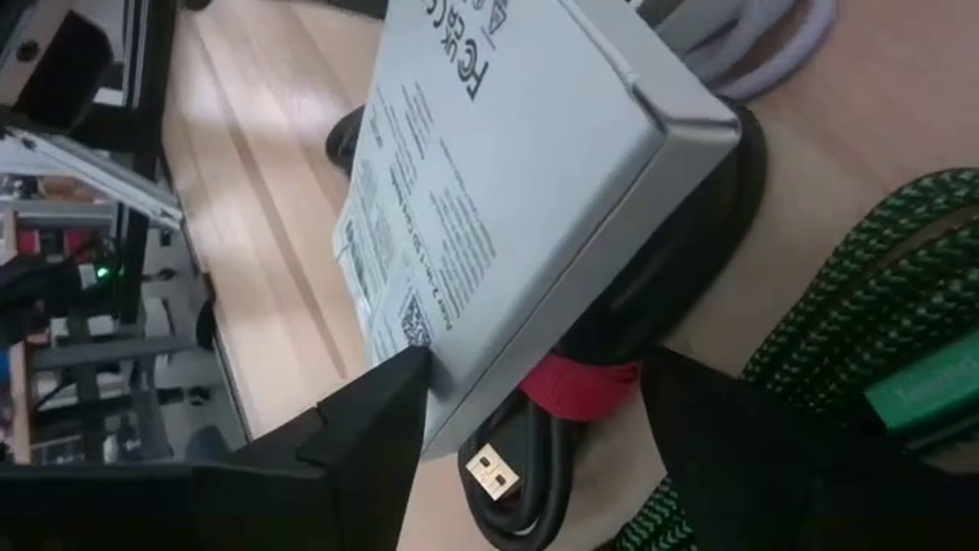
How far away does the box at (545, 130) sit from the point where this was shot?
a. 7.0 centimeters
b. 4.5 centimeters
a
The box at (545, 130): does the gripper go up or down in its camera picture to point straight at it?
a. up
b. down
a
